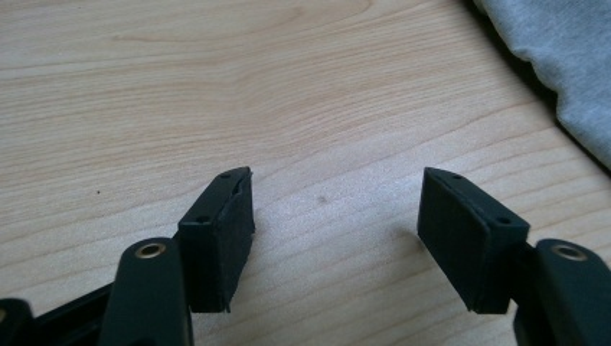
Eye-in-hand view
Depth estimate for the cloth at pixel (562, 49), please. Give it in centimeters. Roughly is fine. 14 cm
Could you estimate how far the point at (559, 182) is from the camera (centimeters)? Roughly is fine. 12 cm
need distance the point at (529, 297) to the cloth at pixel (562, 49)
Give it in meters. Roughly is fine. 0.13 m
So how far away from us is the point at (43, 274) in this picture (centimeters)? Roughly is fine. 10 cm
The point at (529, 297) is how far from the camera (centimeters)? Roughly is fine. 6 cm
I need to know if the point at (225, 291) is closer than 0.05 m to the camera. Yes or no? no
